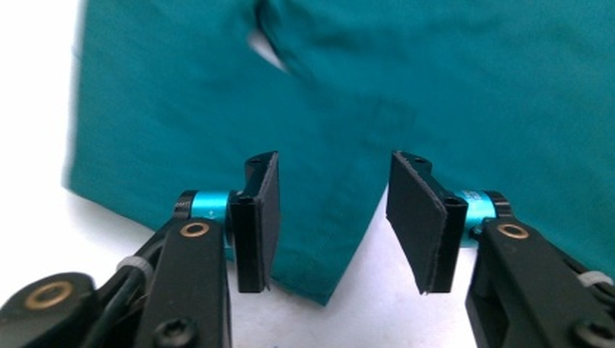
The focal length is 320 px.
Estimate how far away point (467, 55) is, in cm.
18.9
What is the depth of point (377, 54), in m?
0.19
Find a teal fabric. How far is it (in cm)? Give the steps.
Location: (189, 105)
Edge pixels: (80, 61), (379, 195)
Size in pixels = √((379 - 80)² + (195 - 61)²) = 328 px
Real size ≈ 16.8 cm
Depth = focal length × real size / size in pixels = 320 × 16.8 / 328 = 16.4 cm
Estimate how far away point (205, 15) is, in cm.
18.6
